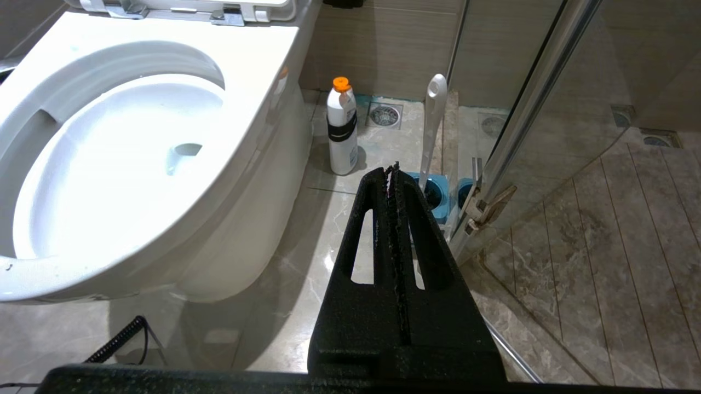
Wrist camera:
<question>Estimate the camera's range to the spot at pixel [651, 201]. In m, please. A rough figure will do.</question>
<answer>It's 0.83 m away.</answer>
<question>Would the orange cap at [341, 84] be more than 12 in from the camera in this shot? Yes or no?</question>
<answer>yes</answer>
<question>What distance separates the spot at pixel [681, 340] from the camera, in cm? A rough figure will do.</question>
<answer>Maybe 66 cm.</answer>
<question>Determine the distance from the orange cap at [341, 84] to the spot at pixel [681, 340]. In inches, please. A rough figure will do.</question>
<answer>The distance is about 32 in.</answer>
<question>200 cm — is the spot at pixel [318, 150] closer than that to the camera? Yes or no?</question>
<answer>yes</answer>
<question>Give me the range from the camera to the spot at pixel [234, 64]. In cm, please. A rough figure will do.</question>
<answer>Estimated at 53 cm.</answer>
